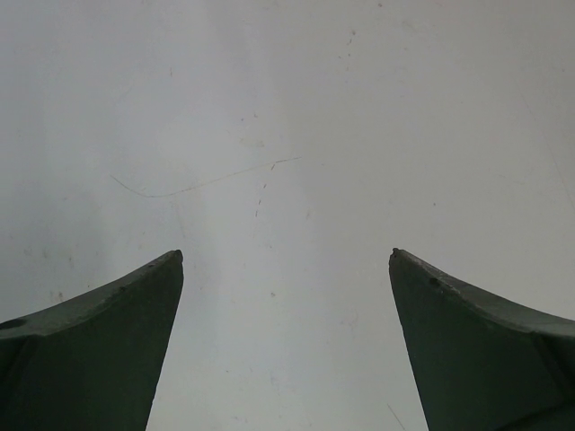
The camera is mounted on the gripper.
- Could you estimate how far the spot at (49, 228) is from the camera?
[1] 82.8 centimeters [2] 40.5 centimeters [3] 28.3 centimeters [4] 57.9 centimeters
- [3]
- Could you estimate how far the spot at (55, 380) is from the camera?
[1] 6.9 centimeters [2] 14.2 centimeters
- [1]
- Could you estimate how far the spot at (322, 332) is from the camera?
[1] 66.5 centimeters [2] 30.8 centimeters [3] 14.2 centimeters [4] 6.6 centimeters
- [2]
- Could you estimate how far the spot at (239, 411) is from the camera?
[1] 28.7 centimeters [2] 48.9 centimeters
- [1]
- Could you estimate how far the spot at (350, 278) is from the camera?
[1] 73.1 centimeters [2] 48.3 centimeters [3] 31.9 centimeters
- [3]
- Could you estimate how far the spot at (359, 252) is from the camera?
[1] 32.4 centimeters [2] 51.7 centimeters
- [1]
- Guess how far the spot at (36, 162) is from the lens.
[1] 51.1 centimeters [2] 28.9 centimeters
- [2]
